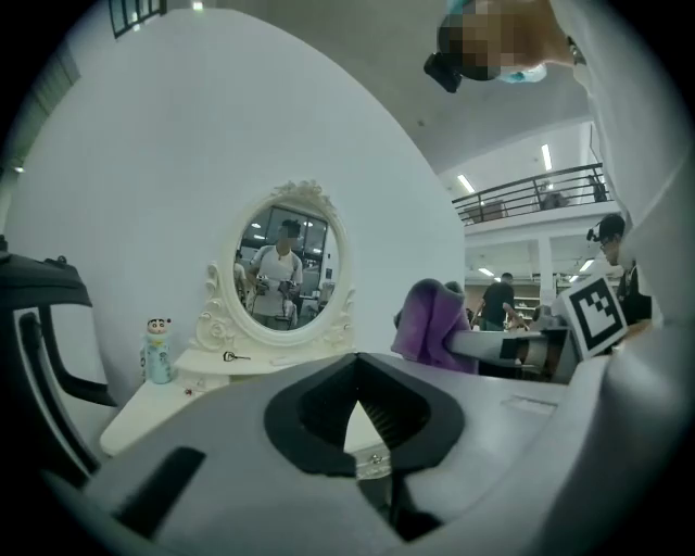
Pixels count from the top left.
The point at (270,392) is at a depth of 6.1 cm.
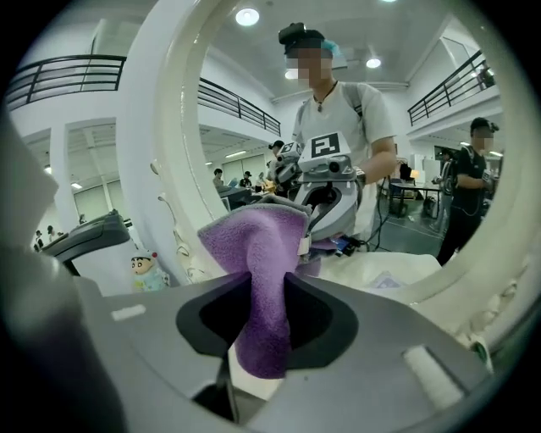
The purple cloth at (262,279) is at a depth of 9.7 cm.
